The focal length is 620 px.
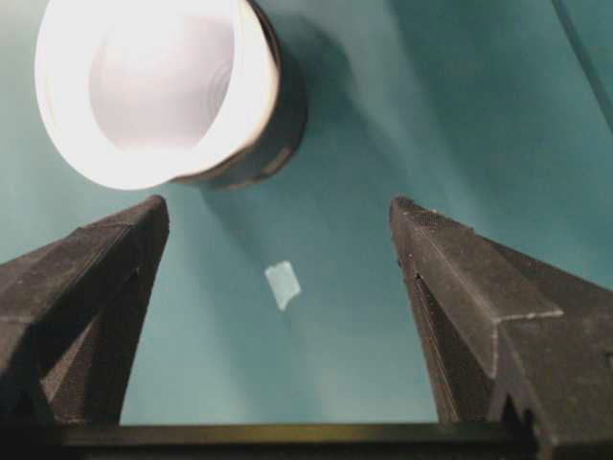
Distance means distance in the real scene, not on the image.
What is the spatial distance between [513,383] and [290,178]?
0.206 meters

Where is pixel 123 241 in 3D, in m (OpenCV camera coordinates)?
(-0.034, 0.001, 0.118)

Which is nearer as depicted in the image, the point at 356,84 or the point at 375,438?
the point at 375,438

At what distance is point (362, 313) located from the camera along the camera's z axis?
0.884ft

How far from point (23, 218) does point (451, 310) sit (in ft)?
0.838

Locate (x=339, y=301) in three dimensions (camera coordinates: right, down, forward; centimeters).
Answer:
(1.6, 2.7, 27.2)

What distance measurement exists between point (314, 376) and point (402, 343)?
0.135 feet

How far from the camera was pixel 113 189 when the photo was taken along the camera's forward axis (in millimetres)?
293

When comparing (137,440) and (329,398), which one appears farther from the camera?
(329,398)

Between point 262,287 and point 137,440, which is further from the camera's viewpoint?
point 262,287

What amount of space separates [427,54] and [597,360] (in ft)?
0.700

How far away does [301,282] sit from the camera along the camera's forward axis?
27.5 cm

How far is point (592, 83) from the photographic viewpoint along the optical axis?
254 millimetres

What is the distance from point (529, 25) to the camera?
25.9 centimetres

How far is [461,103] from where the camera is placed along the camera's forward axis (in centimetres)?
26.4

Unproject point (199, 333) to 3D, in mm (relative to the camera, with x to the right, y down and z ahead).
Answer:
(-47, 43, 283)

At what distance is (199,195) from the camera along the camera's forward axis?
285 millimetres

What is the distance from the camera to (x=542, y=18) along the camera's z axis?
25.8 cm

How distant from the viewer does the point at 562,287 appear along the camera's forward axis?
93mm

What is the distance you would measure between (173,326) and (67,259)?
187 mm

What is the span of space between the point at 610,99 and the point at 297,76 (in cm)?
12.8
